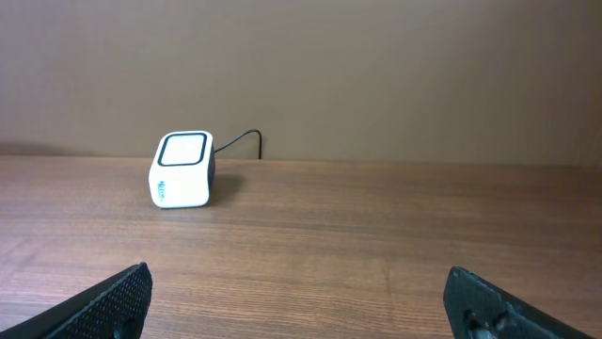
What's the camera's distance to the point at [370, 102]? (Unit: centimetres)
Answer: About 57.9 cm.
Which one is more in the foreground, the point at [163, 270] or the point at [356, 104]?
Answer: The point at [163, 270].
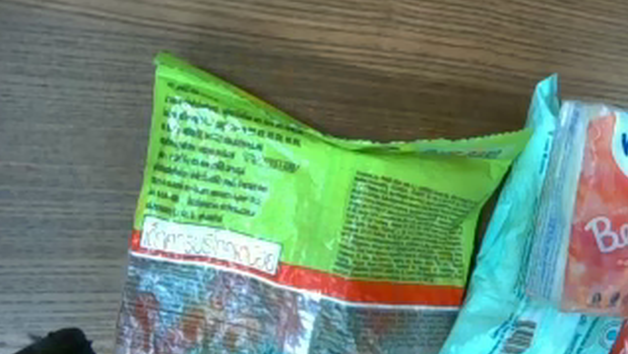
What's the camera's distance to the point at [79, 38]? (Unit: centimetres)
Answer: About 24.9 cm.
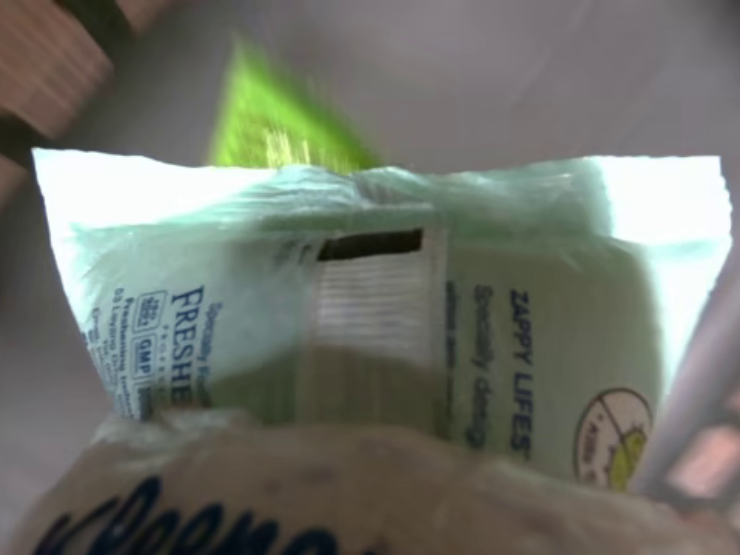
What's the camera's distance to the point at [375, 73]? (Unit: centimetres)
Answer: About 16.0 cm.
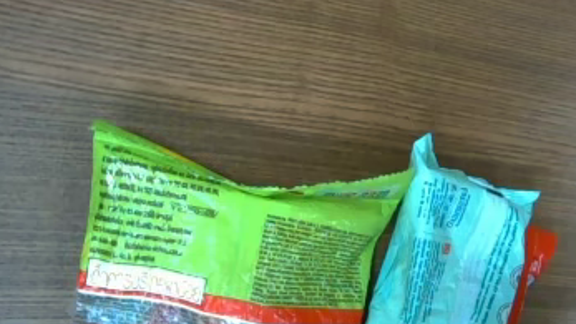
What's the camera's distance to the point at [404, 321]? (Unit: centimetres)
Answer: About 23.7 cm.
